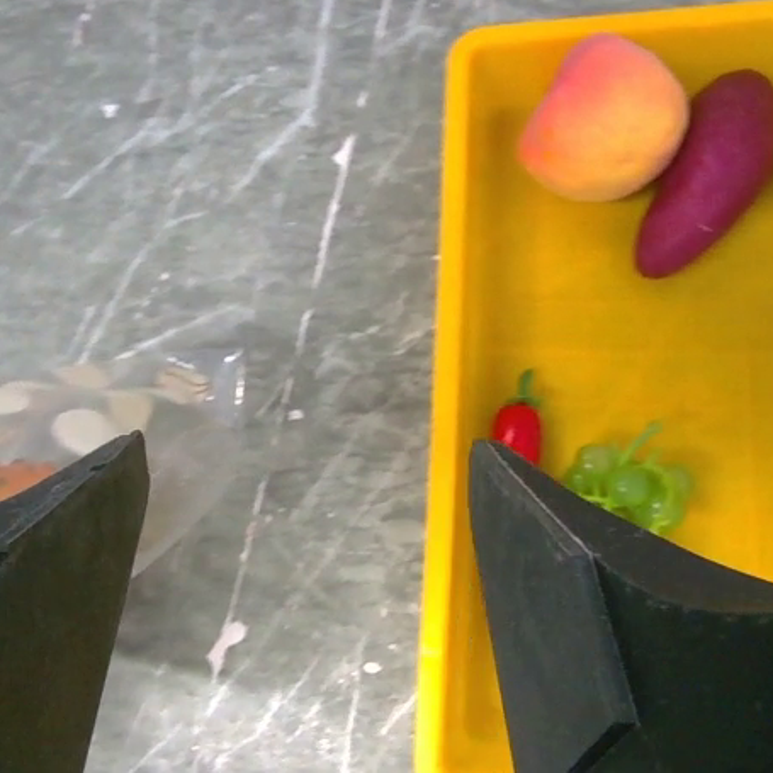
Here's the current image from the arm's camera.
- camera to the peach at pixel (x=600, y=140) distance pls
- About 0.339 m.
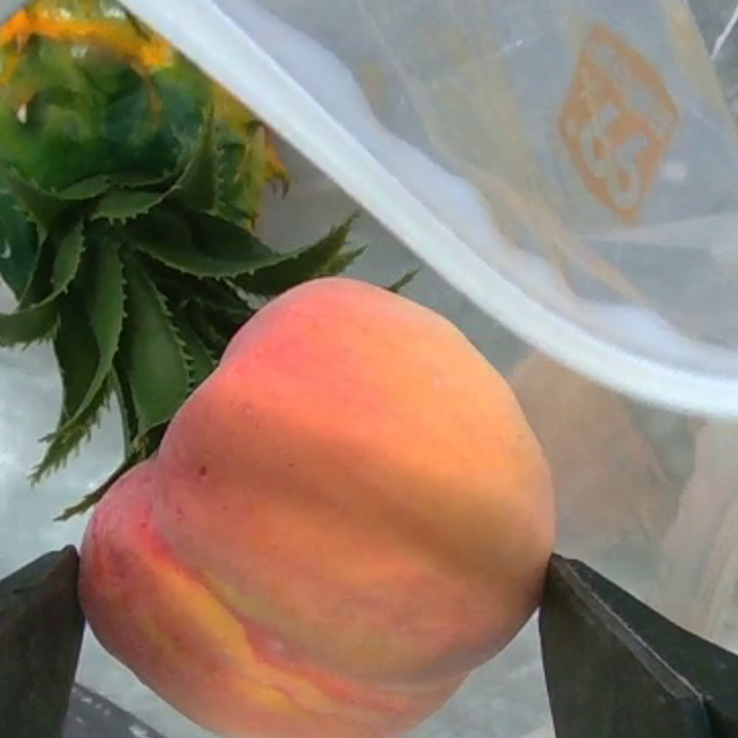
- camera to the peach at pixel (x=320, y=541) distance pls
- About 0.122 m.
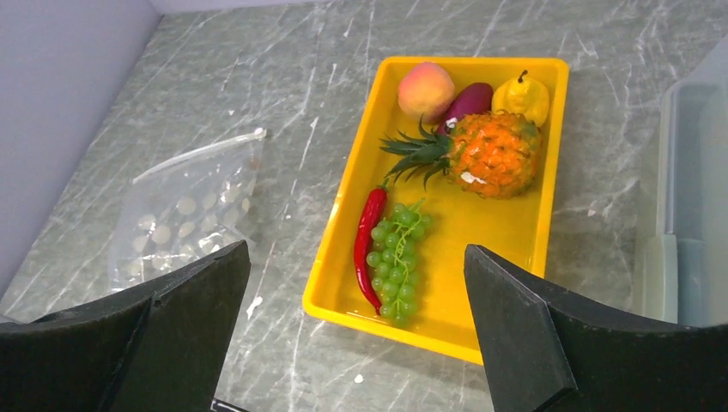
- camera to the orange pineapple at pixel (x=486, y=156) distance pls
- About 0.401 m.
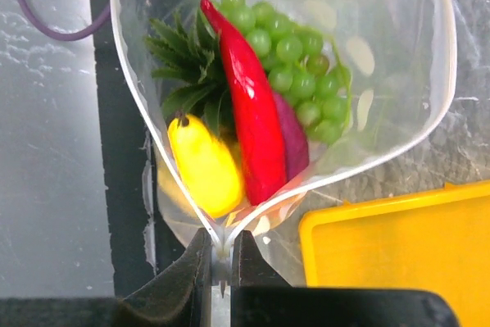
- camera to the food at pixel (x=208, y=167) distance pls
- About 0.240 m.
